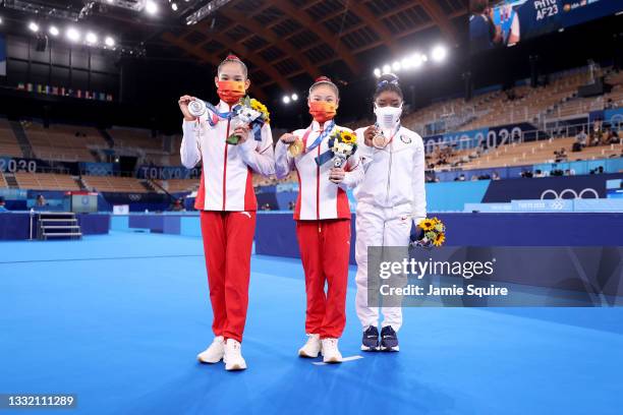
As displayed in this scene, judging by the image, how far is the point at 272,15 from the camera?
27516 millimetres

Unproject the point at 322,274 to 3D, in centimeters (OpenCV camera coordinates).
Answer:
(7, 46, 329)

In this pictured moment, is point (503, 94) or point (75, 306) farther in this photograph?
point (503, 94)

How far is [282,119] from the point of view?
3753 cm

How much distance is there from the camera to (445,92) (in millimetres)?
29000

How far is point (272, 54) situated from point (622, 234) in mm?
29962

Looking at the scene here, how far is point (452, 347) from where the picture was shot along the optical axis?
345 cm

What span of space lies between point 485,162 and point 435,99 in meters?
11.6

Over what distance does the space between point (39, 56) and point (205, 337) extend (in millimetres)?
35510

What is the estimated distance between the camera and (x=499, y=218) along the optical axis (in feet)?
20.6

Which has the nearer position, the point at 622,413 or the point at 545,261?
the point at 622,413

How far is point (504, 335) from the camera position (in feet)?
12.5

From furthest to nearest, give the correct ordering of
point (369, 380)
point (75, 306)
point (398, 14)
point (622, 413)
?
point (398, 14)
point (75, 306)
point (369, 380)
point (622, 413)

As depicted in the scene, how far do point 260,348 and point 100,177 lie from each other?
113ft

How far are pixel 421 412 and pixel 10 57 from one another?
37356 millimetres

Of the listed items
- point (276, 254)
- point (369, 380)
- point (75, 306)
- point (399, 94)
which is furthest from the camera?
point (276, 254)

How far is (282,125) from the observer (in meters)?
38.2

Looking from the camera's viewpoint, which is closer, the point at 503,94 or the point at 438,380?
the point at 438,380

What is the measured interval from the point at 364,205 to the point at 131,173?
36.7 m

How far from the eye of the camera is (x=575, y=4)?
1808 cm

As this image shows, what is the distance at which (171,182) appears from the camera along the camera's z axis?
3703cm

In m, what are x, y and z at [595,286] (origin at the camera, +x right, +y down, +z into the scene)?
(3.05, 0.85, 5.12)

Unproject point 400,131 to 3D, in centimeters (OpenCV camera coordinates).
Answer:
(65, -55, 347)
